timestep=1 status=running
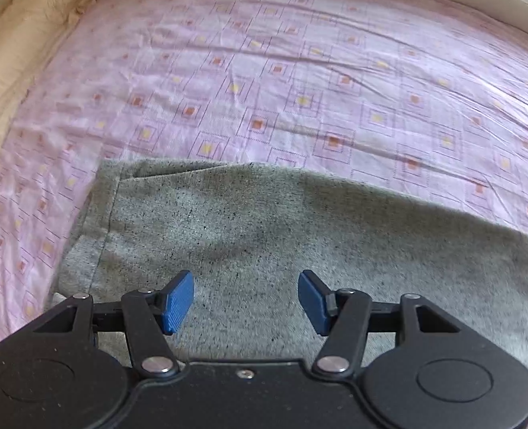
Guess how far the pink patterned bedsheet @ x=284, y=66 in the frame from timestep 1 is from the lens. 12.3 in
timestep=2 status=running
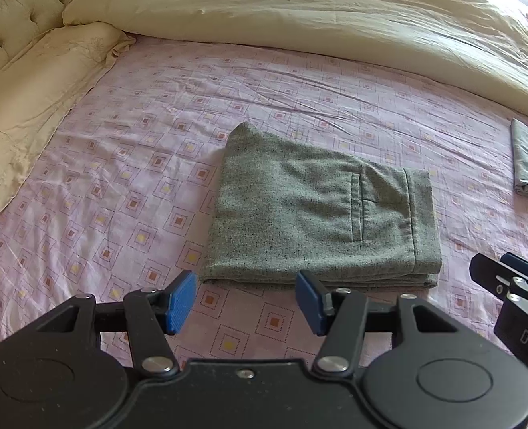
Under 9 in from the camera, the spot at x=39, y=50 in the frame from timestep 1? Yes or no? no
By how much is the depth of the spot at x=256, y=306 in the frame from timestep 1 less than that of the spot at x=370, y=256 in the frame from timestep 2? 3.6 in
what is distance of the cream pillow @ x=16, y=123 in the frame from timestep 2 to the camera 17.6 in
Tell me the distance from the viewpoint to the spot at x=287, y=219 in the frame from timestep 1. 9.5 in
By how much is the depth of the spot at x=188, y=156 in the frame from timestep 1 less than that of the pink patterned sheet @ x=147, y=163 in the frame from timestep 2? 6.3 in
